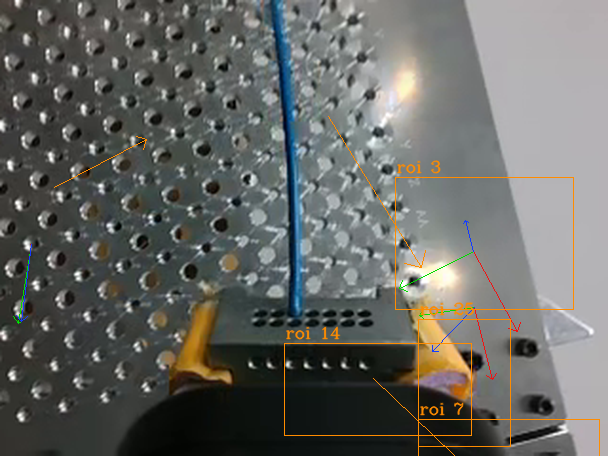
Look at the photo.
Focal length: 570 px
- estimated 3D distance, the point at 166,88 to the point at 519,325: 217 mm.
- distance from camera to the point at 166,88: 289 mm.
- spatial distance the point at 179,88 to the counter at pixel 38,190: 85 mm.
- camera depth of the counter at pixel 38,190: 280 mm.
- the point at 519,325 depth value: 295 mm.
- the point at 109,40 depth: 289 mm.
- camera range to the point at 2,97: 282 mm.
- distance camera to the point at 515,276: 297 mm.
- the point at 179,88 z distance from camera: 290 mm.
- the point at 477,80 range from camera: 304 mm.
